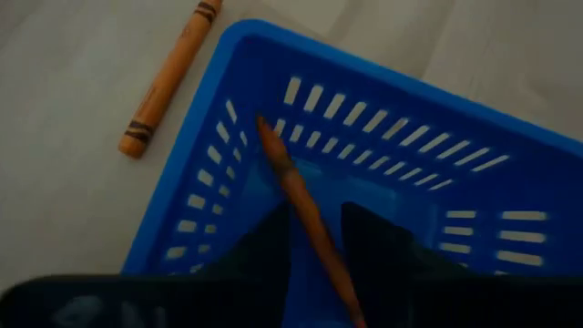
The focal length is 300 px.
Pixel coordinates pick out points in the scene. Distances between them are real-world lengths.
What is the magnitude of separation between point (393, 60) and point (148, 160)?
12.6cm

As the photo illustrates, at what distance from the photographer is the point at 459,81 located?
154 millimetres

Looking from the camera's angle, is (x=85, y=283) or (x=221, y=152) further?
(x=221, y=152)

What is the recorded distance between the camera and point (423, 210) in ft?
0.437

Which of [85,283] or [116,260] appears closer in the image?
[85,283]

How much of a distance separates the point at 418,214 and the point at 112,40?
0.158 meters

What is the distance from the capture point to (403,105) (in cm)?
8.3

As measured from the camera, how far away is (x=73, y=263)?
0.111 m

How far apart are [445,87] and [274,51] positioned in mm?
113

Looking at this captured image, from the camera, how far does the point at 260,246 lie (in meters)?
0.070

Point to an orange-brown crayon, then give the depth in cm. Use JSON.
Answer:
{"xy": [305, 214], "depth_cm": 11.5}

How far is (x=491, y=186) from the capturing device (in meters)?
0.107

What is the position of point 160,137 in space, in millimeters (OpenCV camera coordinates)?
(-57, -13, 125)

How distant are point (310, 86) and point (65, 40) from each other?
0.117 m

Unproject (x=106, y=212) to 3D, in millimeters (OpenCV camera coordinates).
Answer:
(-74, 18, 116)

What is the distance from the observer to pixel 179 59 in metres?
0.128

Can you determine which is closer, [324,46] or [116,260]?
[324,46]

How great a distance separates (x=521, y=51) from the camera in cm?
16.4
